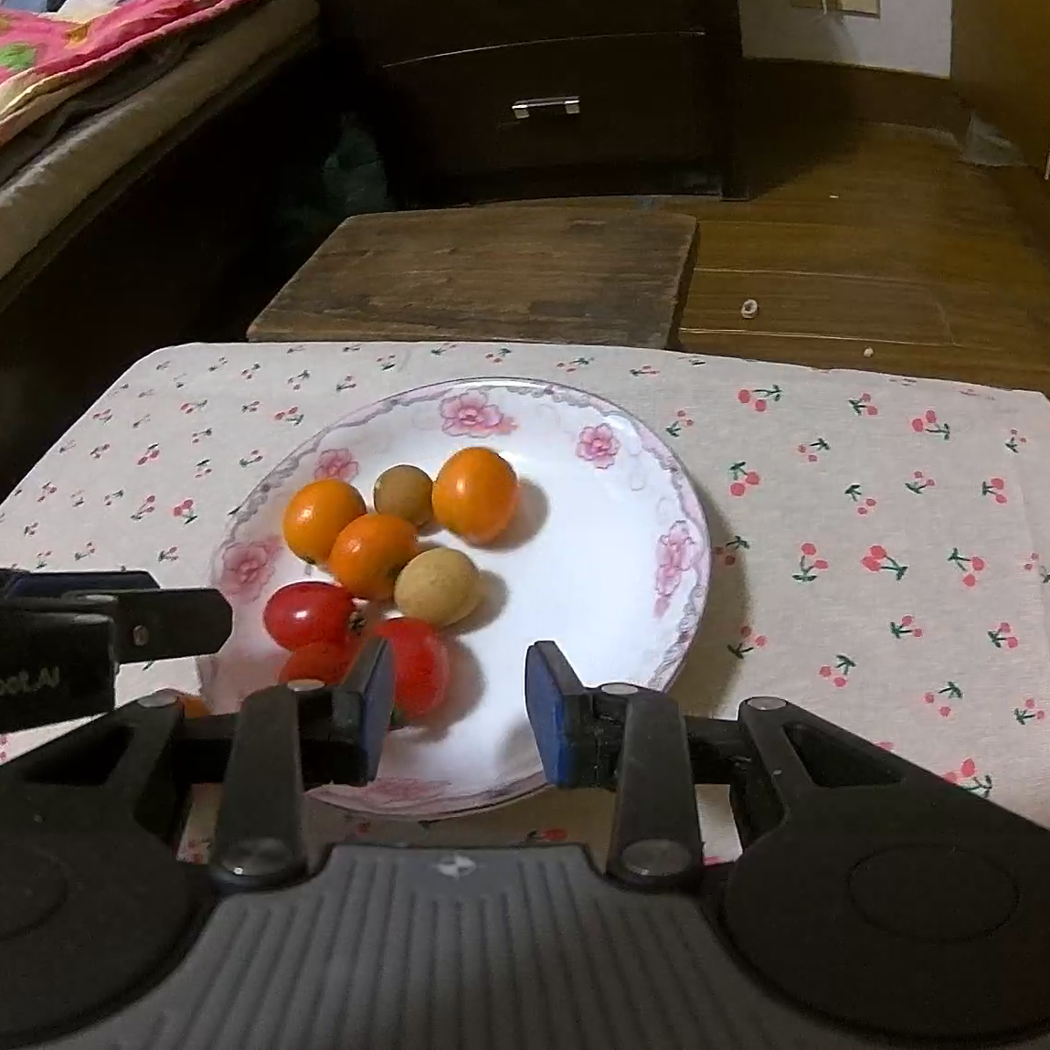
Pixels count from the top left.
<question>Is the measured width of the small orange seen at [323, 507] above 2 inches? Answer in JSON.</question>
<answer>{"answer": false}</answer>
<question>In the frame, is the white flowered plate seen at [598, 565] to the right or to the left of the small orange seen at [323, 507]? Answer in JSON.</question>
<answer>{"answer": "right"}</answer>
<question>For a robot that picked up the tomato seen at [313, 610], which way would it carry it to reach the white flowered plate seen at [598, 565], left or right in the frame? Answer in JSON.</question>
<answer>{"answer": "right"}</answer>
